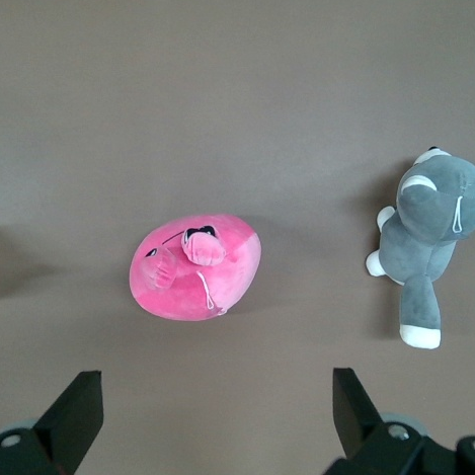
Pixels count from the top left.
### How far is the pink toy in front of your fingers, counting only the gripper's forward direction?
Approx. 12.0 inches.

### is the gripper right of the pink toy
(yes/no)
Yes.

